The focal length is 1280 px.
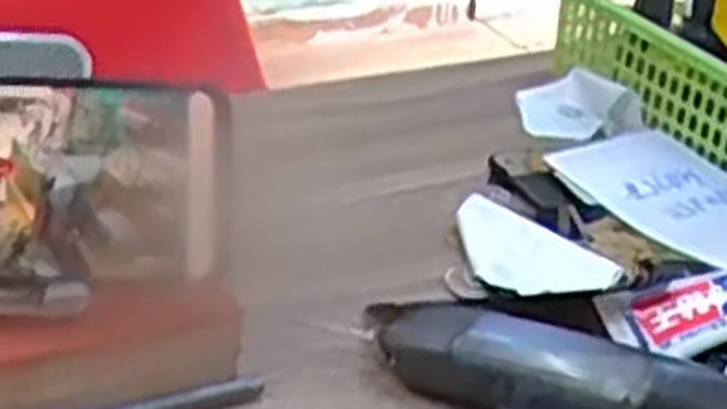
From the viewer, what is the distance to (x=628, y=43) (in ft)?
2.408

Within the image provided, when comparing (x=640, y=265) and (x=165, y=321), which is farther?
(x=640, y=265)

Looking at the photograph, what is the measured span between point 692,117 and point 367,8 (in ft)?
7.108

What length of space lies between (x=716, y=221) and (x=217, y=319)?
267 millimetres

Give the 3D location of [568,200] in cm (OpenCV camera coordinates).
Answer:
(11.0, -0.2, 68.0)

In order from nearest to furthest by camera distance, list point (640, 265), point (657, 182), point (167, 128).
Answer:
point (167, 128)
point (640, 265)
point (657, 182)

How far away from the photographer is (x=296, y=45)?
2759 mm

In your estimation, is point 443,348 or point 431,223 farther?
point 431,223

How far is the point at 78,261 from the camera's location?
48.5 cm

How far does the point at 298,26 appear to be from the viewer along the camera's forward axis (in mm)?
2760

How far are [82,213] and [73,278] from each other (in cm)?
2.5

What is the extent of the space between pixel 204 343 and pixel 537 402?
135 millimetres

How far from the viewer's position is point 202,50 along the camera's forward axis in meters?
1.261

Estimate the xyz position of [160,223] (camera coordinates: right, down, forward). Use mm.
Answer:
(-77, 7, 494)

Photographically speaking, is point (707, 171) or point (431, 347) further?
point (707, 171)

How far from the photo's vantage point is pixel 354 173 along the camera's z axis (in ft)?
2.241

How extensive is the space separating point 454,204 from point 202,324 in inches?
8.13

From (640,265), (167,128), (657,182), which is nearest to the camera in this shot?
(167,128)

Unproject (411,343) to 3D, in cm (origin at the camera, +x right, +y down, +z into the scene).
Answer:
(2.0, 5.7, 52.7)

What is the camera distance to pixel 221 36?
125.9cm

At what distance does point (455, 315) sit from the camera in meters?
0.526

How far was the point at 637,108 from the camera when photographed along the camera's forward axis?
74.6 centimetres

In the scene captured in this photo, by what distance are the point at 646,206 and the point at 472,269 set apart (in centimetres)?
10.6
